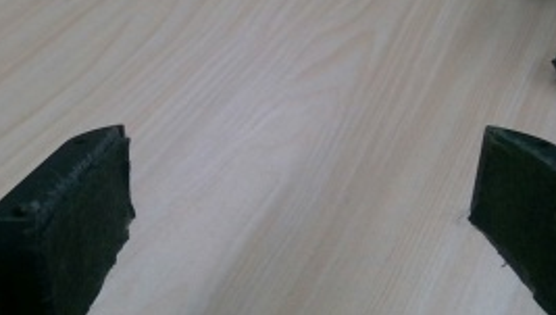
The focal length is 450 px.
What's the range from the camera to point x=123, y=284? Roughly is fine.
211 millimetres
In this image, which is closer: point x=100, y=301 or point x=34, y=107?
Point x=100, y=301
Point x=479, y=32 — depth? Roughly is fine.
308 millimetres
What's the z-distance of point x=223, y=38 from the camera? Roughly is fine.
289 millimetres
What is the distance between the camera and point x=309, y=124? Roughly is fine.
261 millimetres
For this image, determine the depth of point x=475, y=82. Roughly is fine.
285 millimetres
